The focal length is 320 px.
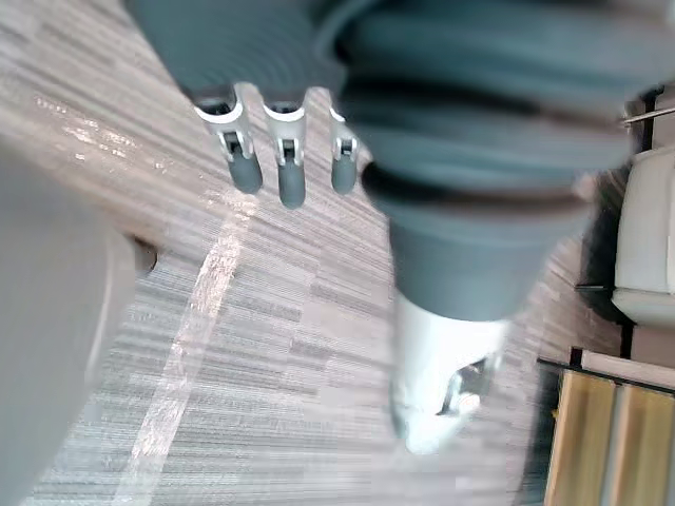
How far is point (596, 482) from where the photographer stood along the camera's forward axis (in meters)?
1.022

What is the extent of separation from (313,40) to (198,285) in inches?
21.13

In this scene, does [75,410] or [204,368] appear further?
[204,368]

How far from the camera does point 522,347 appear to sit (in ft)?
3.384

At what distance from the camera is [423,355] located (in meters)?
0.084

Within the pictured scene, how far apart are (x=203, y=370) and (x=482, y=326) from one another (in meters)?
0.558

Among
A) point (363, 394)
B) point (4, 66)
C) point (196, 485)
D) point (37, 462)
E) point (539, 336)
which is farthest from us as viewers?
point (539, 336)

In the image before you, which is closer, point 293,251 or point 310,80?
point 310,80

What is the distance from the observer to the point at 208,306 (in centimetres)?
54.2

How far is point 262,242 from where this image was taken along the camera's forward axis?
1.950ft

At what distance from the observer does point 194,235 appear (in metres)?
0.532

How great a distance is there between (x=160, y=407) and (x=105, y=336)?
1.184 ft

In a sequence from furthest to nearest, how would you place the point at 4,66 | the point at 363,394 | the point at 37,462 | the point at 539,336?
the point at 539,336
the point at 363,394
the point at 4,66
the point at 37,462

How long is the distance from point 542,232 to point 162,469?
0.643 m

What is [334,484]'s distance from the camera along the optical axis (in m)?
0.671

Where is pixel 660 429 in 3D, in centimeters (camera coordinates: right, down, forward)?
(95.8, 50.9, 94.2)

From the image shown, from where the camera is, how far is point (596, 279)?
1.336 m

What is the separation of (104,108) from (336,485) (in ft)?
2.630

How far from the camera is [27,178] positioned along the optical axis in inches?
6.78

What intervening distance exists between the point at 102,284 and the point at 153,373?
0.359 m

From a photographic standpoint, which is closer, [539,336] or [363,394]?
[363,394]

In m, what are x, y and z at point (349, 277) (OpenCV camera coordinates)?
(0.011, 0.036, 0.697)

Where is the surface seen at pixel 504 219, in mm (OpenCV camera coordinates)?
(33, -9, 65)
